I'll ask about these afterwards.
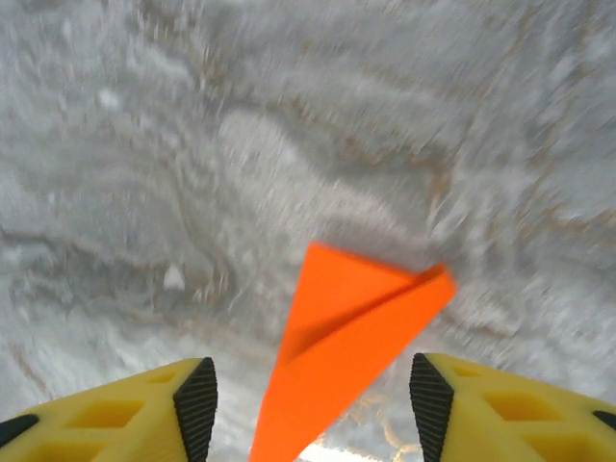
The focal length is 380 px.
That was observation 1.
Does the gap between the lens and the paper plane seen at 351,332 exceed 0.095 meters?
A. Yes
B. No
A
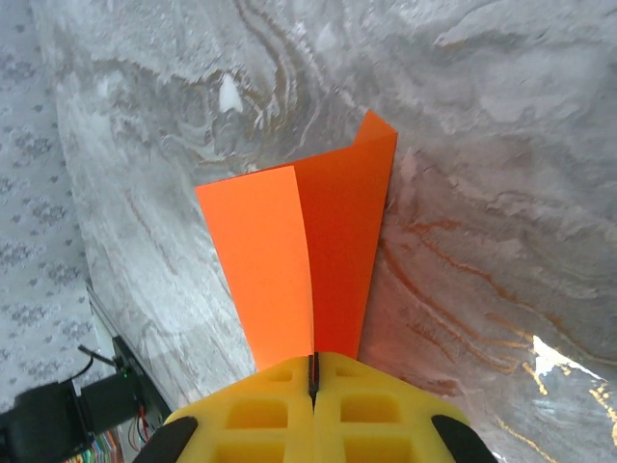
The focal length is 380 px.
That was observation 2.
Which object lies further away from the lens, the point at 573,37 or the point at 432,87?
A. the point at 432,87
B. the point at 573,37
A
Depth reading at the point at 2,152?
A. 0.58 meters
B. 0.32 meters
A
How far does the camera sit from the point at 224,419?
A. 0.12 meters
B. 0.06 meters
B
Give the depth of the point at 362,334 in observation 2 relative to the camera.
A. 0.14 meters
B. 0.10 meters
A
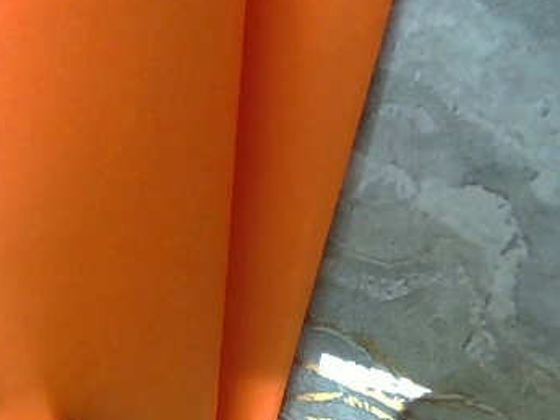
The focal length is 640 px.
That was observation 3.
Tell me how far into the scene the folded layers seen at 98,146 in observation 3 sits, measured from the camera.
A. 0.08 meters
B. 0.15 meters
A
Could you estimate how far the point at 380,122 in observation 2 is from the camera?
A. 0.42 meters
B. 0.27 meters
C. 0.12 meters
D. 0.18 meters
C
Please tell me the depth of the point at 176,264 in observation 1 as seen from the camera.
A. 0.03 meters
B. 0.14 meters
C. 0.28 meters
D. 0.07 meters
C
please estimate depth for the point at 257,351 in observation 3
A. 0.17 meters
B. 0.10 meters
B
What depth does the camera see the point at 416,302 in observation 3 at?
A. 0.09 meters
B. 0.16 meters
A
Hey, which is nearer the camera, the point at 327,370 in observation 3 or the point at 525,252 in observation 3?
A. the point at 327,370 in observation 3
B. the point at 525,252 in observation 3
B
